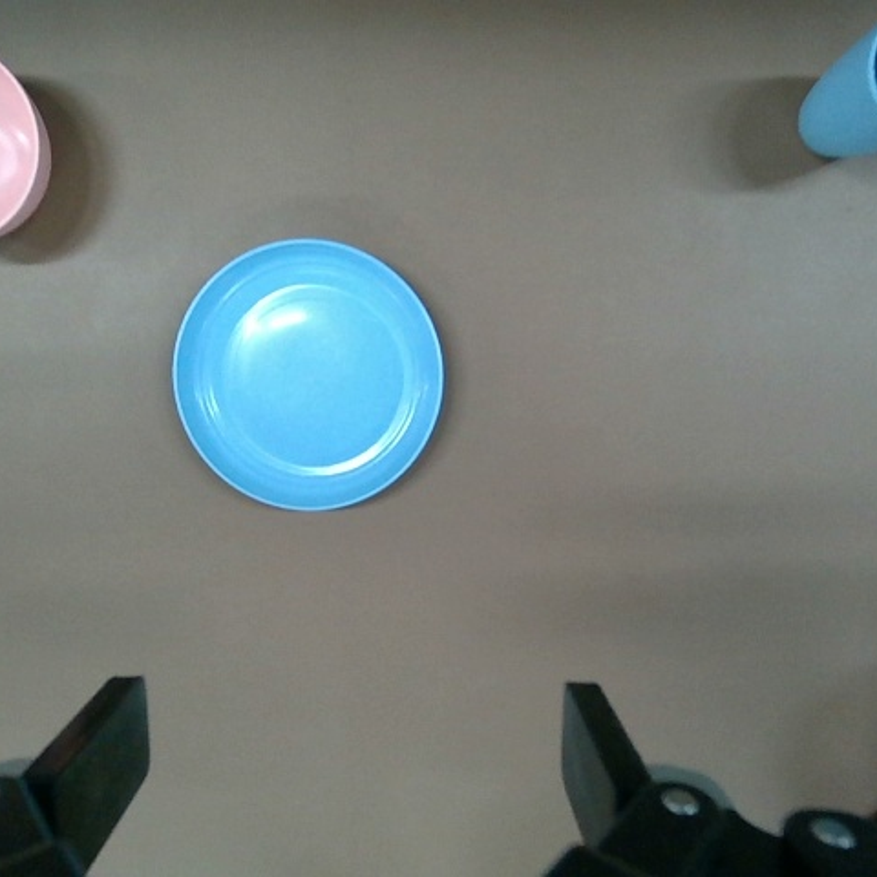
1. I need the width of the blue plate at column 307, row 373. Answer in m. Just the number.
0.199
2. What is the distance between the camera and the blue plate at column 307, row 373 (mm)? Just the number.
533
